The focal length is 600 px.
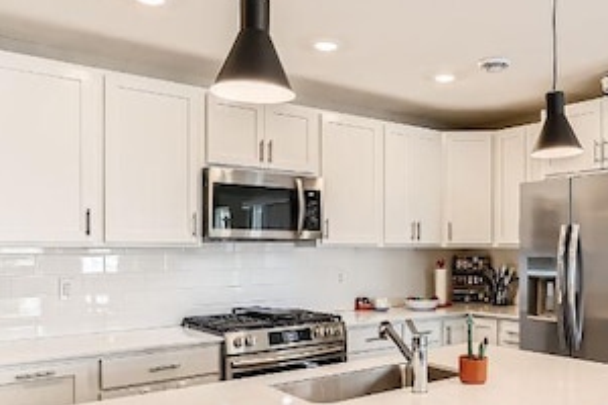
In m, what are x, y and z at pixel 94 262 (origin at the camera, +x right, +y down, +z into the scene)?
(-1.16, 0.36, 3.72)

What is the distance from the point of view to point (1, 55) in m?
3.21

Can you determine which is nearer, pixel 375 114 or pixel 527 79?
pixel 527 79

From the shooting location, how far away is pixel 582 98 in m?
4.10

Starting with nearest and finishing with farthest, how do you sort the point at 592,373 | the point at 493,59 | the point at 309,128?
the point at 592,373, the point at 493,59, the point at 309,128

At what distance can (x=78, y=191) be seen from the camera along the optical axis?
11.0ft

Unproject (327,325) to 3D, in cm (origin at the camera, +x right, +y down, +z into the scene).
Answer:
(16, 75, 364)

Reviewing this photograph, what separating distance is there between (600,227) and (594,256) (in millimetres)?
169

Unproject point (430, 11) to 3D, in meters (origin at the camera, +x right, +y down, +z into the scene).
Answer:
(0.61, -0.88, 2.81)

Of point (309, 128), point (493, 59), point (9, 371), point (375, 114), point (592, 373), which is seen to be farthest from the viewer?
point (375, 114)

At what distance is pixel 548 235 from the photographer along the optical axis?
3.56 meters

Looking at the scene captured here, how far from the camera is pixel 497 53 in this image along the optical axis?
3.34 metres

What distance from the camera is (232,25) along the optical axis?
3.16 m

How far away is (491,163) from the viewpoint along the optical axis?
178 inches

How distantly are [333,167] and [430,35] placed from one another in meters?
1.30

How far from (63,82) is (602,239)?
298 centimetres

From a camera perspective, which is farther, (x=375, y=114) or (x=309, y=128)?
(x=375, y=114)

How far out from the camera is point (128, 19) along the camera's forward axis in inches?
126

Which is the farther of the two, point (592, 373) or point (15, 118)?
point (15, 118)

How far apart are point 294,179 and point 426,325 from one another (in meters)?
1.40

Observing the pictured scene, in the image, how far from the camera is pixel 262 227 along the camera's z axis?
3.80 m

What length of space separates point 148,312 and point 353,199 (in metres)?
1.52

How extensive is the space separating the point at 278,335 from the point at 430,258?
6.75ft
